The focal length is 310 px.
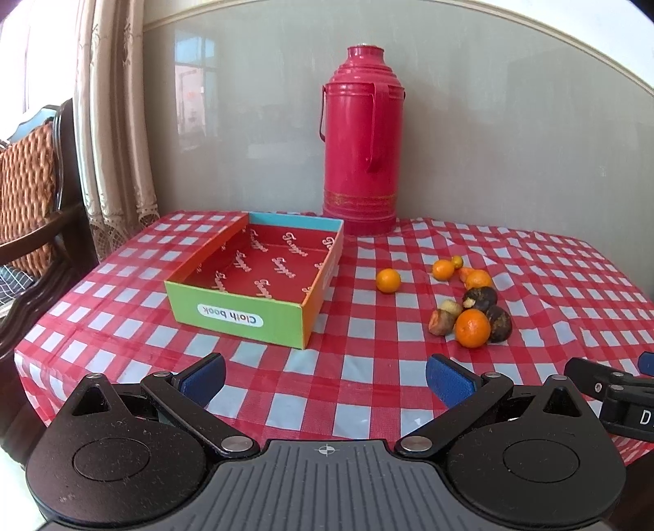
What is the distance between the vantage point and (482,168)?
2.022 feet

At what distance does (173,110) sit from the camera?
0.62 metres

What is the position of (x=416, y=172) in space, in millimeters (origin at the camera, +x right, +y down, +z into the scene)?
(207, -252, 648)

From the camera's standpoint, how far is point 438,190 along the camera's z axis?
2.163 ft

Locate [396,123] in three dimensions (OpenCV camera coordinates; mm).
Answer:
(126, -287, 484)

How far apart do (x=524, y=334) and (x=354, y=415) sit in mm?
252

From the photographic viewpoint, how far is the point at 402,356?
1.020ft

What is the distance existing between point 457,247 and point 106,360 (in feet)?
1.88

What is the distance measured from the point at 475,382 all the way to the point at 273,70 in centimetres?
71.6

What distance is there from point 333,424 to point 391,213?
1.453ft

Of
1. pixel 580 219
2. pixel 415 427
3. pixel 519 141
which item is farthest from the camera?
pixel 580 219

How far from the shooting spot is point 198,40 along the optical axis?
52.1 cm

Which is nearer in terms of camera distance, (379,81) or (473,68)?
(379,81)

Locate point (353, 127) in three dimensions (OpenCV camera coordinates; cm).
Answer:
(4.6, -26.6, 47.4)

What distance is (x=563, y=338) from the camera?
30.8cm

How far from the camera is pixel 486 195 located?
2.120ft

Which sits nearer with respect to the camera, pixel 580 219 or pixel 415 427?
pixel 415 427

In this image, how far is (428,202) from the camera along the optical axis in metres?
0.68

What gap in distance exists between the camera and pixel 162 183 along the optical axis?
28.37 inches

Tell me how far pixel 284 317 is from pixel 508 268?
41.9 centimetres

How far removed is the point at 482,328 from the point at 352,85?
0.42 m

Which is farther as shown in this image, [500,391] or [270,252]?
[270,252]

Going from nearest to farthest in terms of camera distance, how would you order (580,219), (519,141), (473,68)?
1. (473,68)
2. (519,141)
3. (580,219)
